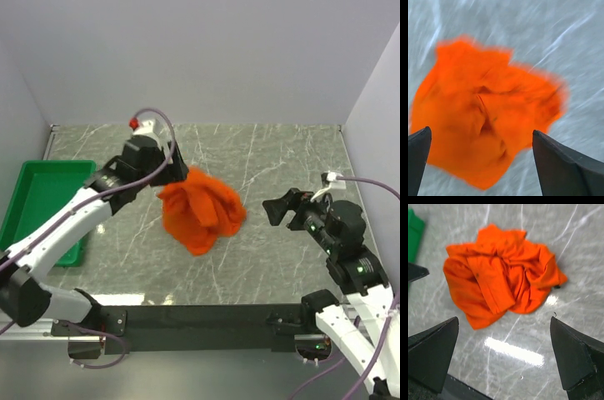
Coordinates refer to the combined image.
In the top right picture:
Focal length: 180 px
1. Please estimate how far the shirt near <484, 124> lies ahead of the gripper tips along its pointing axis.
The shirt near <484, 124> is 10.9 cm ahead.
